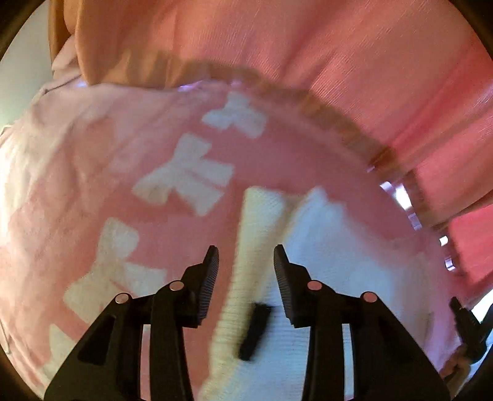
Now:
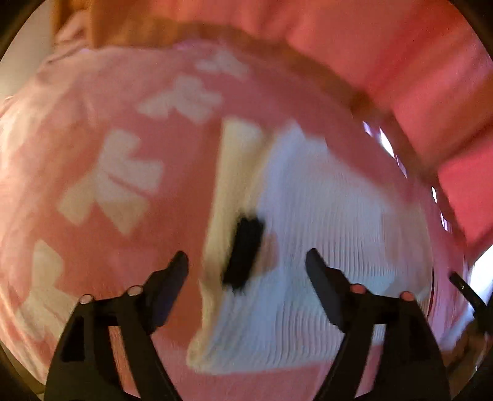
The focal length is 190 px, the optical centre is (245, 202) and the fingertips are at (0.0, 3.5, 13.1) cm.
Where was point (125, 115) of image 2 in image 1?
[121, 194]
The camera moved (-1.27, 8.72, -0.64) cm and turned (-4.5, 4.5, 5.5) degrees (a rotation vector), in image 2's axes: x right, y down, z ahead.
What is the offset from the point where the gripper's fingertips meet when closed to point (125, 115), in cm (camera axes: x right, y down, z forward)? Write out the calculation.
In image 1: (121, 194)
Lens distortion: too large to triangulate
Depth ≈ 15.9 cm
Right of the camera ≈ -12.9 cm
Down from the camera ≈ -9.3 cm
Offset = (right, down, depth) - fingertips = (-12.9, -9.3, 15.9) - (0.0, 3.5, 13.1) = (-12.9, -12.8, 2.8) cm
Would closing now pinch that exact spot? no
